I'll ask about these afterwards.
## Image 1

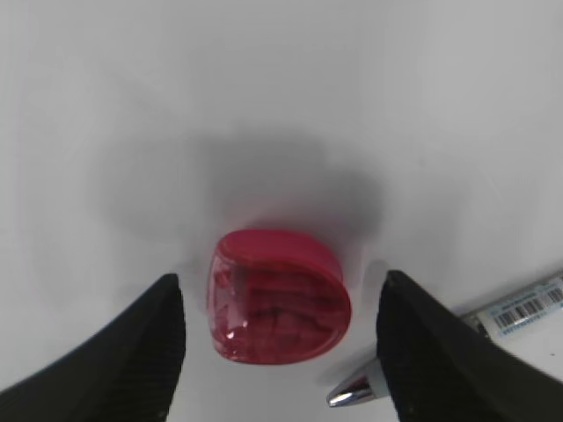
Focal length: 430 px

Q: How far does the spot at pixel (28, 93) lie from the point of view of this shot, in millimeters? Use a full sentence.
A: Looking through the camera, the spot at pixel (28, 93) is about 117 millimeters away.
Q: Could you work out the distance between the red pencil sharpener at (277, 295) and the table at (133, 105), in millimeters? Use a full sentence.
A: The distance of the red pencil sharpener at (277, 295) from the table at (133, 105) is about 66 millimeters.
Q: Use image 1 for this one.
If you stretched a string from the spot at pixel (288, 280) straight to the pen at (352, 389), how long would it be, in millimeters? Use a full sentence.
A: The pen at (352, 389) lies at a distance from the spot at pixel (288, 280) of about 52 millimeters.
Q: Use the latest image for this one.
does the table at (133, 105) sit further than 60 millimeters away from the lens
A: Yep
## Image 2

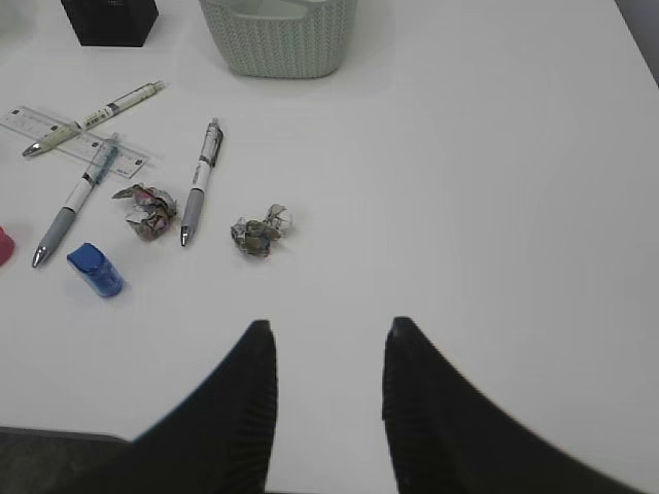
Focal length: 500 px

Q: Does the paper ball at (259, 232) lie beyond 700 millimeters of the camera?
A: Nope
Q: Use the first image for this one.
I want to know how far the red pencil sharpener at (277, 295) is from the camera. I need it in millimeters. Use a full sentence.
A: The depth of the red pencil sharpener at (277, 295) is 121 millimeters.
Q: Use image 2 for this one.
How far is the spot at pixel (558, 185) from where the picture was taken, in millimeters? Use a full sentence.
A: The camera is separated from the spot at pixel (558, 185) by 435 millimeters.
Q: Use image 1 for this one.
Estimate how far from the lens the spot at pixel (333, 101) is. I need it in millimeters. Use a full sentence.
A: The camera is separated from the spot at pixel (333, 101) by 118 millimeters.
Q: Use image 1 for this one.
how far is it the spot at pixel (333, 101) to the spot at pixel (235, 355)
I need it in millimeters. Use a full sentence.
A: As the crow flies, the spot at pixel (333, 101) to the spot at pixel (235, 355) is 78 millimeters.
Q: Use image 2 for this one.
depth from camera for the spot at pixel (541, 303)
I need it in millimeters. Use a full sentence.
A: The depth of the spot at pixel (541, 303) is 370 millimeters.
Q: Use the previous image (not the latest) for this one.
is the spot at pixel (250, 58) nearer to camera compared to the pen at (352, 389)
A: Yep
